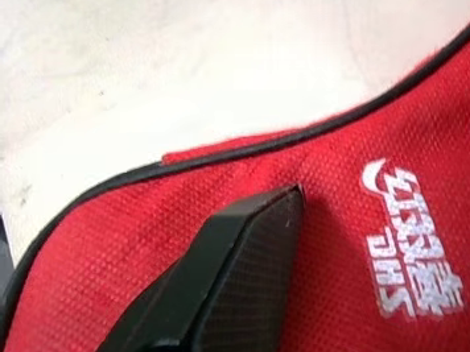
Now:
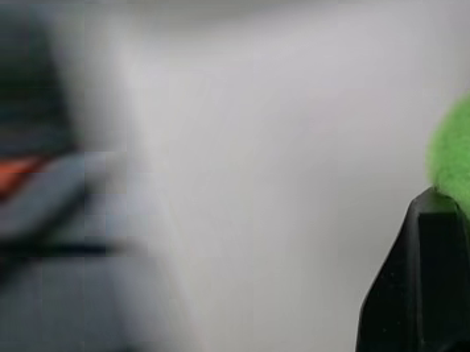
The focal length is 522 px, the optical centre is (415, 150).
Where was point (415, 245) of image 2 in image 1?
on the gripper
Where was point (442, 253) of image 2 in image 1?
on the gripper
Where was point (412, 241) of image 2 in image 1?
on the gripper
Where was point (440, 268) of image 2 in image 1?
on the gripper
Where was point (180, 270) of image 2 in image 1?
out of view
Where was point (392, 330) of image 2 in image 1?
on the gripper
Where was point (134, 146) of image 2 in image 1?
out of view
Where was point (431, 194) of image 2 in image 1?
on the gripper
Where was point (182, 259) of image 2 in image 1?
out of view
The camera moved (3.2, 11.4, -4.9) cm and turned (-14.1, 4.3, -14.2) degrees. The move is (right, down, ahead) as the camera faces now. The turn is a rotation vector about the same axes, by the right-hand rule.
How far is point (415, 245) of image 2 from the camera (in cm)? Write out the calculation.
In image 1: it moves with the camera, so can't triangulate
Depth by eye ≈ 7.5 cm
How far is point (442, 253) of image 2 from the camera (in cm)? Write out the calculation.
In image 1: it moves with the camera, so can't triangulate
Depth by eye ≈ 7.2 cm
